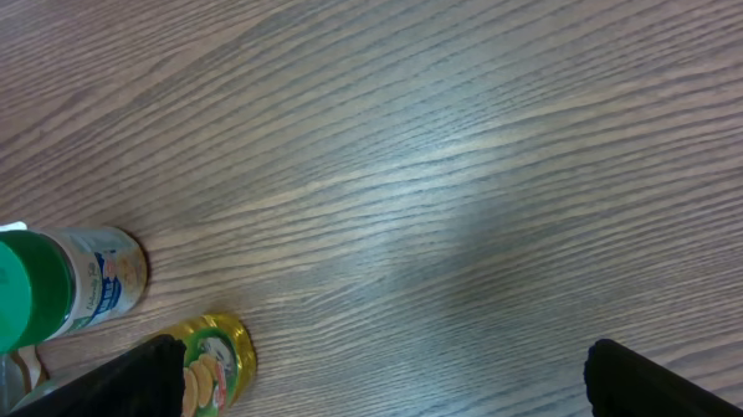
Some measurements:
1. To grab the bottle at (72, 268), do I steer left or right?
left
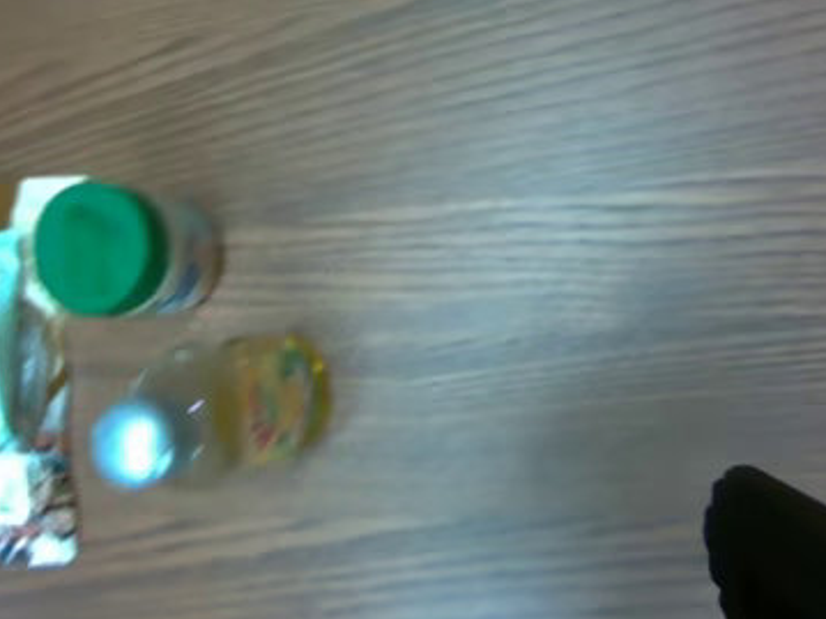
2. To grab the bottle at (217, 415), do I steer left or right?
left
